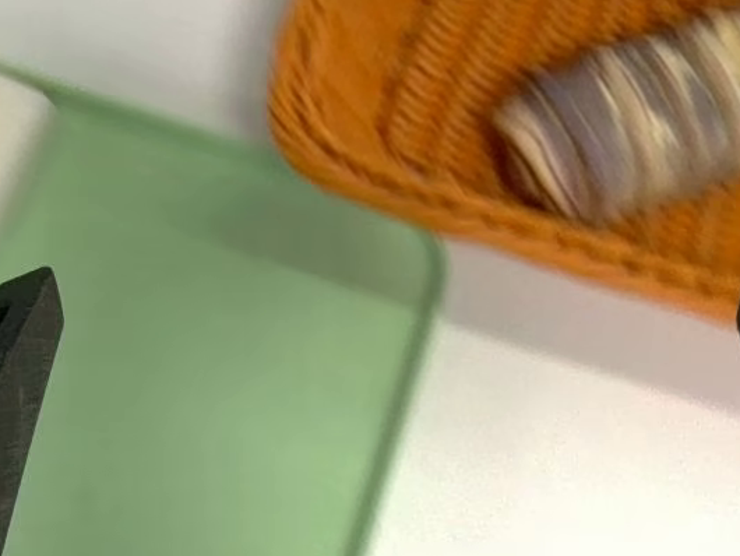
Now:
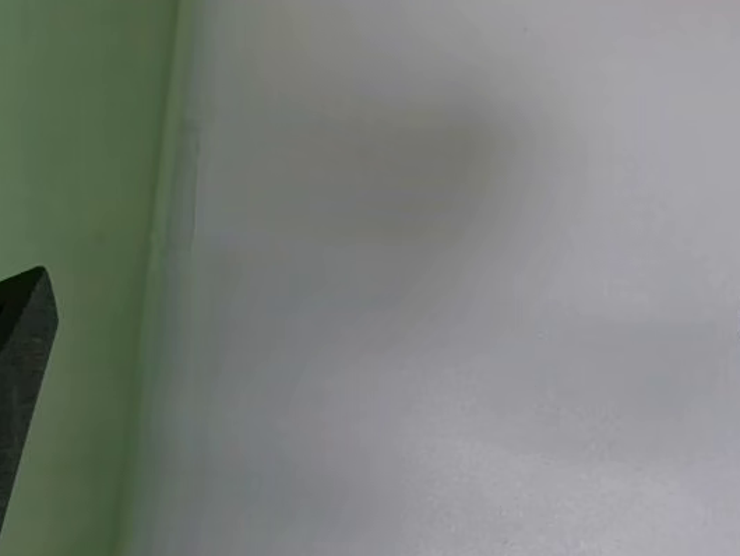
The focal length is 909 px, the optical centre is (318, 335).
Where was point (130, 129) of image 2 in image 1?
[333, 512]
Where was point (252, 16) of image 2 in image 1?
[419, 456]
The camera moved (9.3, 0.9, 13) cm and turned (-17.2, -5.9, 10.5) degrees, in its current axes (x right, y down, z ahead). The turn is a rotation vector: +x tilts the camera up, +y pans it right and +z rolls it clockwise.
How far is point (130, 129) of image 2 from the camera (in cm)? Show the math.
In image 1: (333, 512)
Lens distortion: small
With the camera's turn undone = (333, 512) rotated by (17.2, 5.9, -10.5) degrees = (433, 224)
Disparity in x = 433 − 130 = 303 px
Pixels from centre = 433 − 318 = 115 px
Depth = (focal length × move right − pixels from centre × move ahead) ÷ disparity = (909 × 9.3 − 115 × 13) ÷ 303 = (8453.7 − 1495) ÷ 303 = 6958.7 ÷ 303 = 23.0 cm
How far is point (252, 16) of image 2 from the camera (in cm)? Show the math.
In image 1: (419, 456)
Lens distortion: small
With the camera's turn undone = (419, 456) rotated by (17.2, 5.9, -10.5) degrees = (512, 152)
Disparity in x = 512 − 252 = 260 px
Pixels from centre = 512 − 318 = 194 px
Depth = (focal length × move right − pixels from centre × move ahead) ÷ disparity = (909 × 9.3 − 194 × 13) ÷ 260 = (8453.7 − 2522) ÷ 260 = 5931.7 ÷ 260 = 22.8 cm
